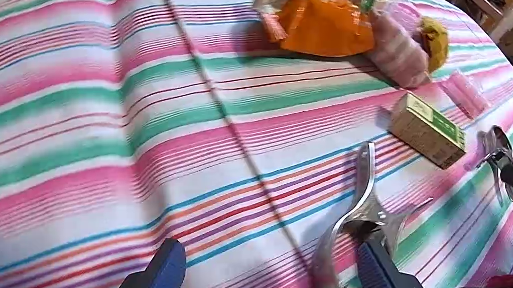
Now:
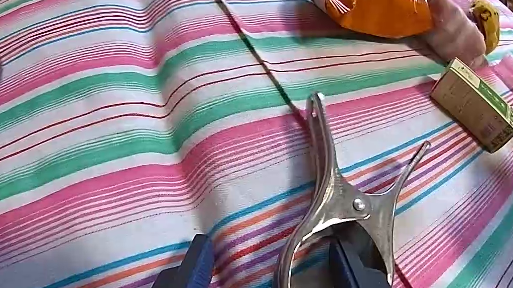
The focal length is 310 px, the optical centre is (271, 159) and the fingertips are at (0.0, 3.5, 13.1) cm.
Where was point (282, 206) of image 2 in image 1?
[211, 201]
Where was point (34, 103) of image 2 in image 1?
[20, 110]
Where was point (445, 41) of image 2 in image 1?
[386, 59]
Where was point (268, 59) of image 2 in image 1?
[214, 78]
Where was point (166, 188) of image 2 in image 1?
[122, 184]
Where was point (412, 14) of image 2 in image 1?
[355, 36]
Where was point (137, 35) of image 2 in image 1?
[106, 52]
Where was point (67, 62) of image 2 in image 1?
[47, 75]
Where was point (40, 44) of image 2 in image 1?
[24, 56]
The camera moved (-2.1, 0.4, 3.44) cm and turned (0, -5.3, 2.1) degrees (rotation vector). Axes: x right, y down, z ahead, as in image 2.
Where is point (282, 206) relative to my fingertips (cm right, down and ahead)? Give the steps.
In image 1: (211, 201)
Lens distortion: small
Without the rotation = (211, 201) rotated by (0, 5.3, -2.1) degrees = (242, 202)
Parallax in x = 242 - 282 = -40 px
Pixels from centre = 242 - 271 = -29 px
Depth = (focal length * move right - pixels from centre * move ahead) / parallax = (310 * (-2.1) - (-29) * 3.44) / (-40) = (-651 - (-99.76)) / (-40) = -551.24 / (-40) = 13.8 cm
Right of the camera = (x - centre x) * depth / focal length = (282 - 271) * 13.8 / 310 = 0.5 cm
Down from the camera = (y - centre y) * depth / focal length = (206 - 159) * 13.8 / 310 = 2.1 cm
From the fingertips = (right, down, depth) - fingertips = (0.5, 2.1, 13.8) - (0.0, 3.5, 13.1) = (0.5, -1.4, 0.7) cm
Would closing now pinch that exact spot? maybe
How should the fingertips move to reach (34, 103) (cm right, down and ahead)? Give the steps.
In image 1: (20, 110)
Lens distortion: too large to triangulate
Depth by eye ~ 12.8 cm
Right of the camera ~ -12.6 cm
Down from the camera ~ -3.0 cm
From the fingertips = (right, down, depth) - fingertips = (-12.6, -3.0, 12.8) - (0.0, 3.5, 13.1) = (-12.6, -6.5, -0.3) cm
Would closing now pinch that exact spot? no
